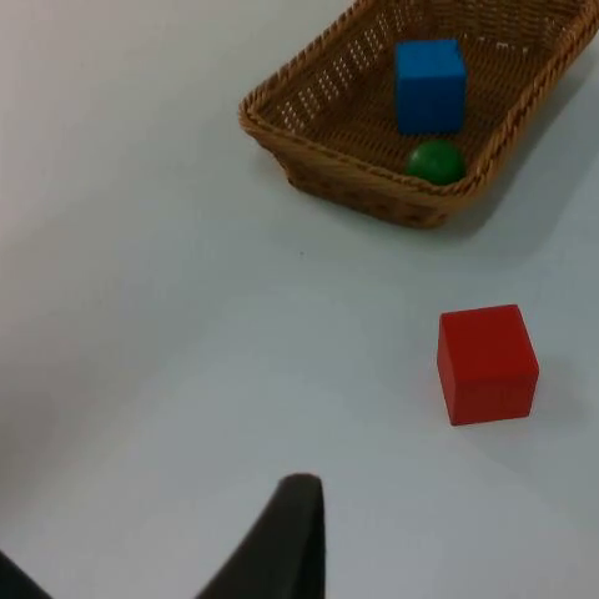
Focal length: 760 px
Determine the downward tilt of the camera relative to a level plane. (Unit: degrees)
48
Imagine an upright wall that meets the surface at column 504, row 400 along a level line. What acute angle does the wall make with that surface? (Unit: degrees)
3
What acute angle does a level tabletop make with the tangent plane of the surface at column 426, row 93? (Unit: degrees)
88
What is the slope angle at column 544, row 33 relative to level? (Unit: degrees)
75
